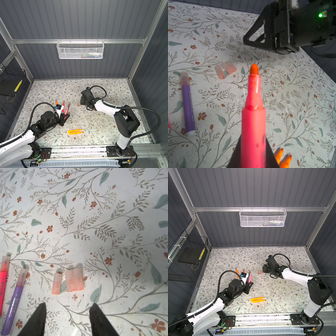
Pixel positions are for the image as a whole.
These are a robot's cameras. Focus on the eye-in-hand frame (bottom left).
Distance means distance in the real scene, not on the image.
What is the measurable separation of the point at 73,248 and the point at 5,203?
0.26 m

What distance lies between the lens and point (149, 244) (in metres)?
0.19

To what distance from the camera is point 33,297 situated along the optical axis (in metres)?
0.21

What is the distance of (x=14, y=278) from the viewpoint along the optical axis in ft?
0.73

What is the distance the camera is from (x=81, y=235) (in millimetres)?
214

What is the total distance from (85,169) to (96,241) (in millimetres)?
166

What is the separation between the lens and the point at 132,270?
0.19 meters

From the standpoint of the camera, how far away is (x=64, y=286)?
201 mm

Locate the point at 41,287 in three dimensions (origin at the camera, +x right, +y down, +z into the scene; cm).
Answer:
(-8.8, 6.9, 20.8)

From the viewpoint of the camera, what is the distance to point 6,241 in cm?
24.9

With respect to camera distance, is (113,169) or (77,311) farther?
(113,169)

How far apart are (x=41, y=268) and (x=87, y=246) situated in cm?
10.7

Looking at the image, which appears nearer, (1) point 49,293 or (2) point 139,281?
(2) point 139,281

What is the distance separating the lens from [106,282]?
0.620ft

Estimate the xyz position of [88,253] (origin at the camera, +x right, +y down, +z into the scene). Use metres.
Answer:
(0.007, 0.003, 0.204)

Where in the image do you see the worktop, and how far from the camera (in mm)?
(134, 207), 205 mm

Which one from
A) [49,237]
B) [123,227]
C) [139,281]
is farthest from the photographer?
[49,237]

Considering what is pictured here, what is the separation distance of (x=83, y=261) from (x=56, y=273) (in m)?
0.06
